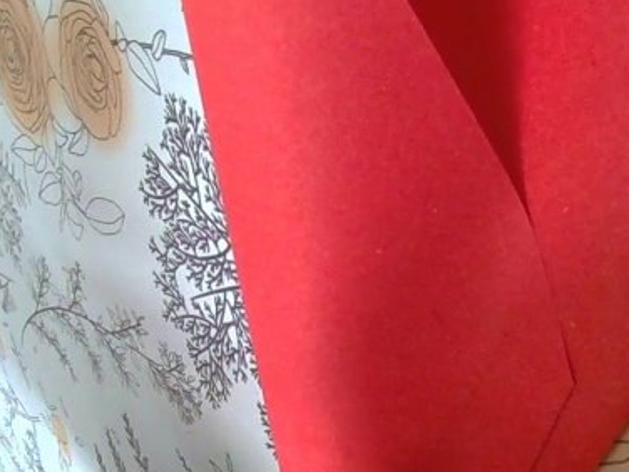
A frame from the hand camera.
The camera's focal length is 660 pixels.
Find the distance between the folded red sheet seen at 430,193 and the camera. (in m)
The depth is 0.068 meters.
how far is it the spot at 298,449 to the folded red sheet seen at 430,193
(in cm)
Just about 4.9 centimeters.
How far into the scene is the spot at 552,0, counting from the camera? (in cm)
It's about 5.4 centimeters away.
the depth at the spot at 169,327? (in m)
0.137 meters or so.
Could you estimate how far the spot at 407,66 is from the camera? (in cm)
Somewhere near 6.6 centimeters.
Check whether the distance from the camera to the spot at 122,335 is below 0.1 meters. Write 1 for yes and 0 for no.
0
